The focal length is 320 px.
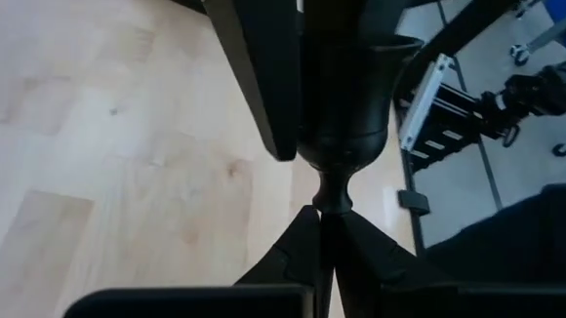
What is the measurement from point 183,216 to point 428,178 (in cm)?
181.3

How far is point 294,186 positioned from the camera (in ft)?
1.224

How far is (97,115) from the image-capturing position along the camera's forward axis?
310 millimetres

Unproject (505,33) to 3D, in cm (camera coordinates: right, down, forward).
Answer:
(268.4, -151.6, 371.4)

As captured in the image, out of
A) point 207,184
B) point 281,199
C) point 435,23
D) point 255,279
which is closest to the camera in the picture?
point 255,279

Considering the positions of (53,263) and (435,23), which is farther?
(435,23)

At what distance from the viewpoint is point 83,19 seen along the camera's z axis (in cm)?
35.0

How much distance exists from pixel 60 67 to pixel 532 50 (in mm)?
4414

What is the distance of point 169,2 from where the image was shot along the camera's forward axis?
0.417 meters

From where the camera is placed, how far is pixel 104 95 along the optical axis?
32.2 centimetres

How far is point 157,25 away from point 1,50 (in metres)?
0.155

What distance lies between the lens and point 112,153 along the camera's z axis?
0.985 ft

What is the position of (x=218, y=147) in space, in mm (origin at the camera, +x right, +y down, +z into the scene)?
(-71, -12, 352)

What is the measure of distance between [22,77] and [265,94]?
33.7 cm

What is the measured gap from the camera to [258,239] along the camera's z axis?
0.324 metres

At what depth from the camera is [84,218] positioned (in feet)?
0.876

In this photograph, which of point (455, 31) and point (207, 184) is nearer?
point (207, 184)

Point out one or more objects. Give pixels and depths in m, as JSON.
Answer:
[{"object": "cup", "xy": [353, 99], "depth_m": 0.072}]
